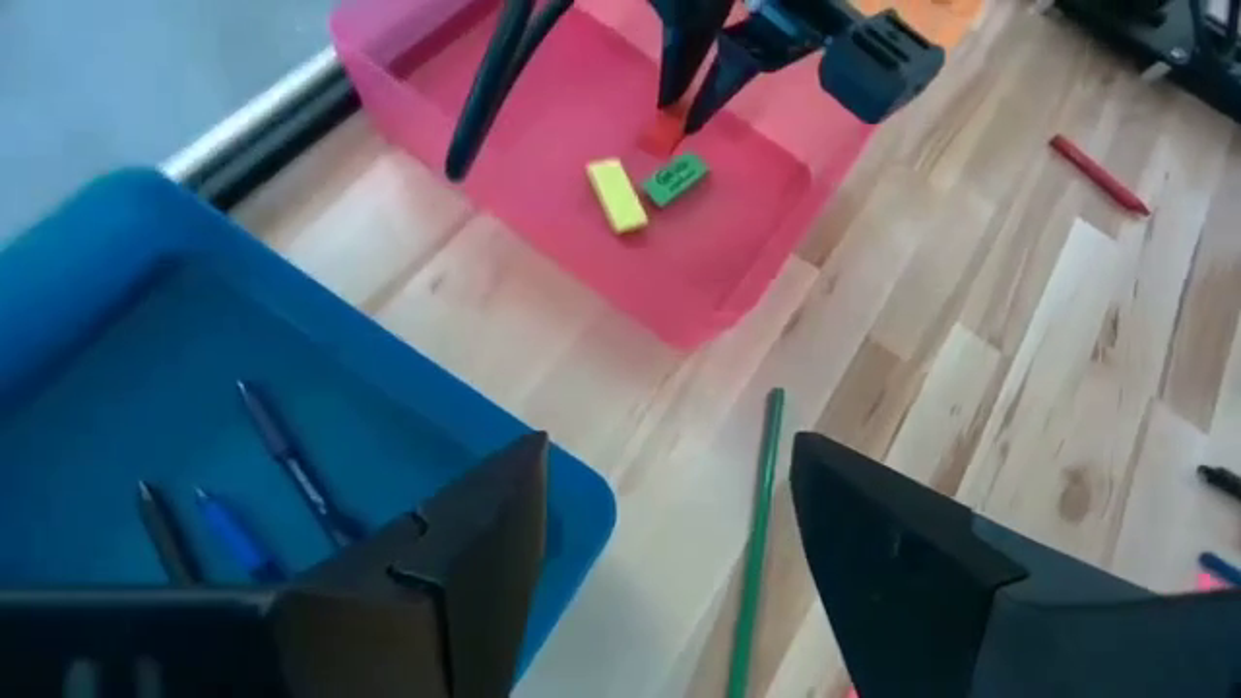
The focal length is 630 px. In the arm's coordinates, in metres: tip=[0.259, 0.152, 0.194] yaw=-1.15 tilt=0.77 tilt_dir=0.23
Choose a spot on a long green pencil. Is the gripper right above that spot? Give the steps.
Long green pencil: at (757, 551)
Spot straight below the gripper: (580, 553)
Error right in the image: about 0.095 m
Error up in the image: about 0.008 m
Image right, in the arm's axes = (cos(yaw), sin(yaw)) = (cos(-1.15), sin(-1.15)) = (0.408, -0.913)
Image up, in the arm's axes = (-sin(yaw), cos(yaw)) = (0.913, 0.408)
Move = error right * image right + error up * image up = 0.095 * (0.408, -0.913) + 0.008 * (0.913, 0.408) = (0.046, -0.083) m
Goal = tip + move = (0.259, 0.152) + (0.046, -0.083) = (0.305, 0.069) m
Length of the move = sqrt(0.046^2 + (-0.083)^2) = 0.095 m
Lined up (within 0.02 m)? 0.095 >= 0.02, so no
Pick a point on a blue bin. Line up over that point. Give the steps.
Blue bin: at (158, 309)
Spot straight below the gripper: (580, 553)
Error right in the image: about -0.205 m
Error up in the image: about 0.114 m
Image right, in the arm's axes = (cos(yaw), sin(yaw)) = (cos(-1.15), sin(-1.15)) = (0.408, -0.913)
Image up, in the arm's axes = (-sin(yaw), cos(yaw)) = (0.913, 0.408)
Move = error right * image right + error up * image up = -0.205 * (0.408, -0.913) + 0.114 * (0.913, 0.408) = (0.020, 0.234) m
Goal = tip + move = (0.259, 0.152) + (0.020, 0.234) = (0.279, 0.386) m
Length of the move = sqrt(0.020^2 + 0.234^2) = 0.235 m
Lined up already (within 0.02 m)? 0.235 >= 0.02, so no
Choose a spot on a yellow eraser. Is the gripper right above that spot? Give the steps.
Yellow eraser: at (605, 171)
Spot straight below the gripper: (580, 553)
Error right in the image: about 0.014 m
Error up in the image: about 0.224 m
Image right, in the arm's axes = (cos(yaw), sin(yaw)) = (cos(-1.15), sin(-1.15)) = (0.408, -0.913)
Image up, in the arm's axes = (-sin(yaw), cos(yaw)) = (0.913, 0.408)
Move = error right * image right + error up * image up = 0.014 * (0.408, -0.913) + 0.224 * (0.913, 0.408) = (0.210, 0.079) m
Goal = tip + move = (0.259, 0.152) + (0.210, 0.079) = (0.469, 0.231) m
Length of the move = sqrt(0.210^2 + 0.079^2) = 0.224 m
Lined up (within 0.02 m)? 0.224 >= 0.02, so no
